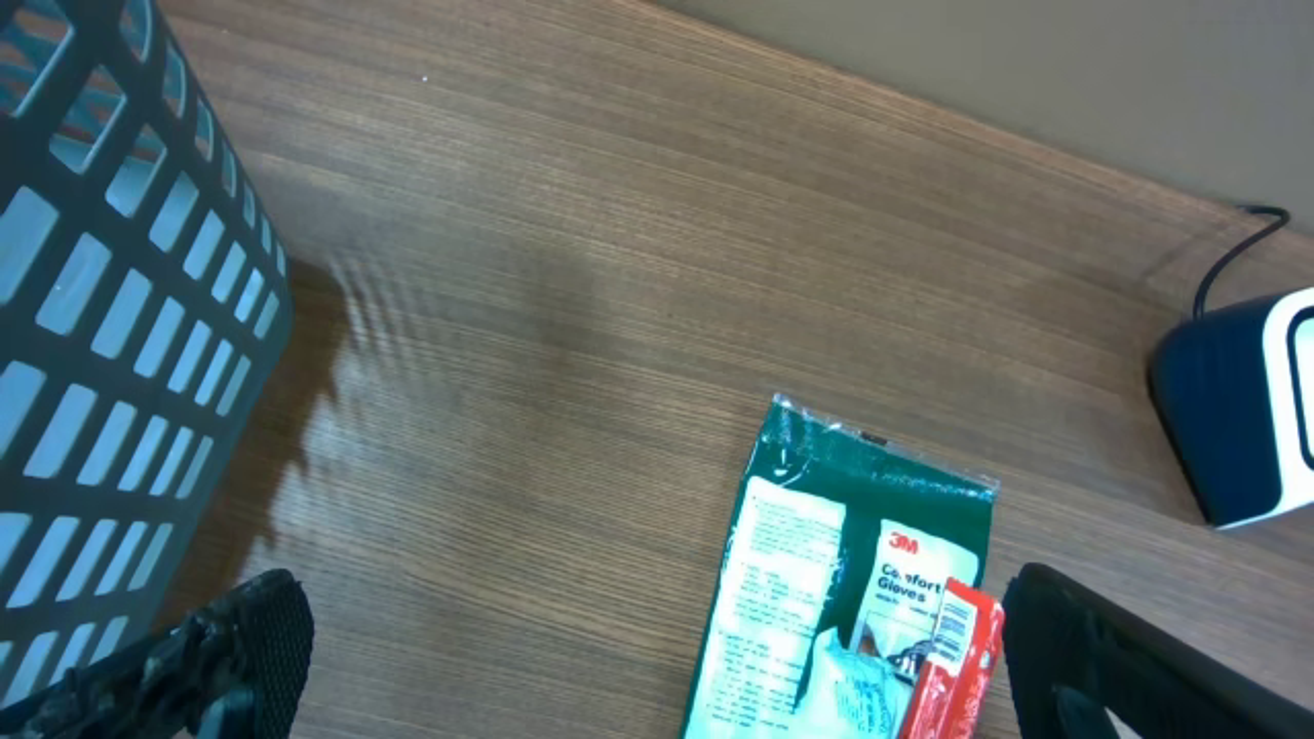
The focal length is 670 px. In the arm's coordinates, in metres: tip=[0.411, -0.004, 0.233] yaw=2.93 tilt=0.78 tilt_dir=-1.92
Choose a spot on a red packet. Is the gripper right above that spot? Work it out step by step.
Red packet: at (955, 670)
Going straight down, the gripper lands at: (586, 593)
Offset right in the picture ≈ 0.180 m
Offset up in the picture ≈ -0.035 m
Picture right, in the arm's axes = (cos(yaw), sin(yaw)) = (cos(2.93), sin(2.93)) = (-0.978, 0.210)
Picture up, in the arm's axes = (-sin(yaw), cos(yaw)) = (-0.210, -0.978)
Move = offset right × picture right + offset up × picture up = 0.180 × (-0.978, 0.210) + (-0.035) × (-0.210, -0.978) = (-0.169, 0.072) m
New position = tip + move = (0.411, -0.004) + (-0.169, 0.072) = (0.242, 0.068) m
Distance to move = √((-0.169)² + 0.072²) = 0.184 m
Lined up (within 0.02 m)? 0.184 ≥ 0.02, so no
